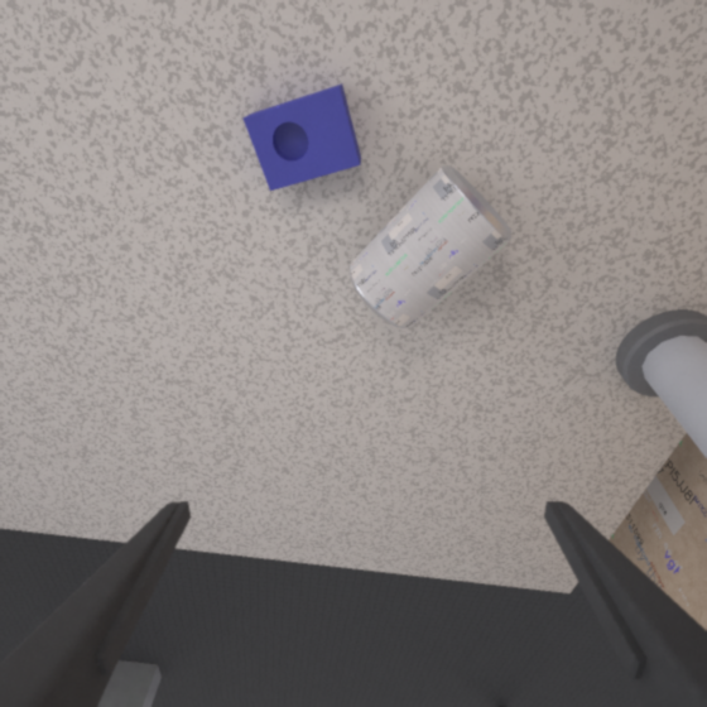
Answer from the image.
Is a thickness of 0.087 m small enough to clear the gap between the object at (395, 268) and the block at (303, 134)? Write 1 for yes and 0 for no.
0

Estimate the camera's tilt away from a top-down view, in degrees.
34

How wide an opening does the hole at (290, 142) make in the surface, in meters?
0.026

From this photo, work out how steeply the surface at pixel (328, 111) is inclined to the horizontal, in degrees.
0

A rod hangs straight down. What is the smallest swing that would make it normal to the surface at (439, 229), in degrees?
27

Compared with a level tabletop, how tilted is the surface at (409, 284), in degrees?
5

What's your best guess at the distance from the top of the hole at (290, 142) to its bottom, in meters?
0.012

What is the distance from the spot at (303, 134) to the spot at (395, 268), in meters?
0.121

